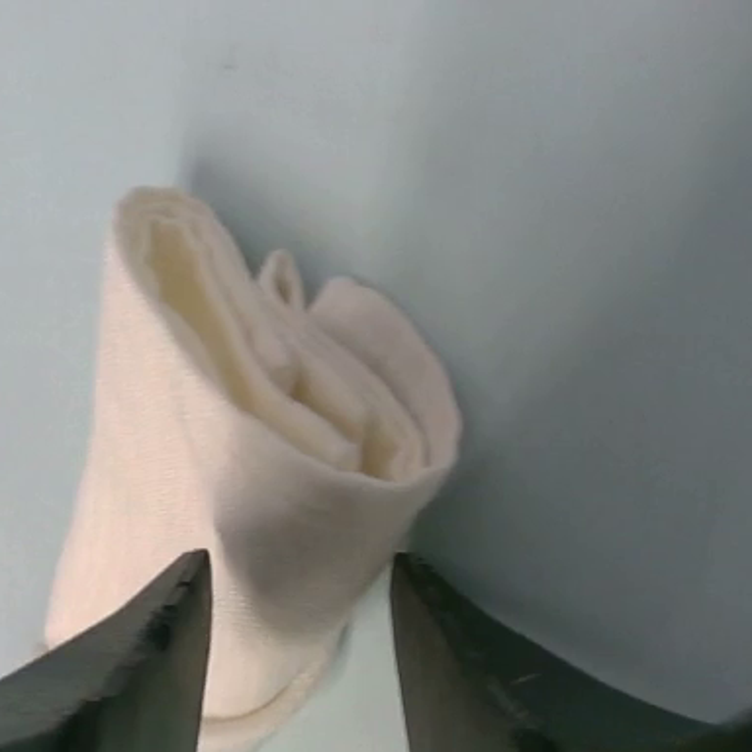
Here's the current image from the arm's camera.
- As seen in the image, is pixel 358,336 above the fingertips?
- yes
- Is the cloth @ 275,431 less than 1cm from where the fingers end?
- no
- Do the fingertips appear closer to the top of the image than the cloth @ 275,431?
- no
